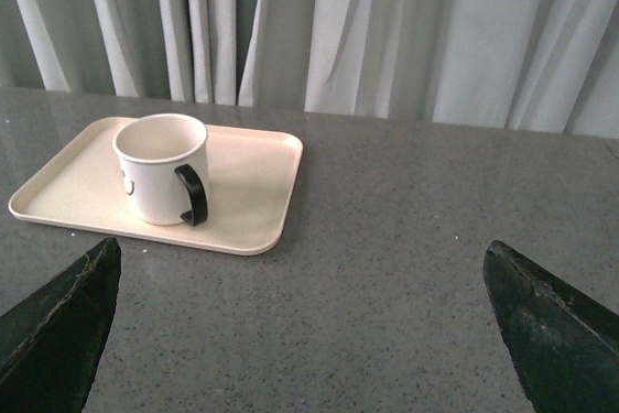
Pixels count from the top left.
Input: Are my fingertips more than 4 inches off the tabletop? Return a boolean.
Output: true
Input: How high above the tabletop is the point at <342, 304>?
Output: roughly 0.0 inches
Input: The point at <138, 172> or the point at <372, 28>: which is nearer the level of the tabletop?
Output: the point at <138, 172>
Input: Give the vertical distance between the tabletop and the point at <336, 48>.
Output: roughly 4.6 inches
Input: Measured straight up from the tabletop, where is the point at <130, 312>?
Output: roughly 0.0 inches
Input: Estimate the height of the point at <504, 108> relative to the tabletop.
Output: roughly 1.6 inches
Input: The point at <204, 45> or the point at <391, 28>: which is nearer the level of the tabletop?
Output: the point at <204, 45>
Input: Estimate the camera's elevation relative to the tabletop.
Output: roughly 12.3 inches
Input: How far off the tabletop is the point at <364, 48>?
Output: roughly 4.6 inches
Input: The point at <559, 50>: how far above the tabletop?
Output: roughly 5.1 inches
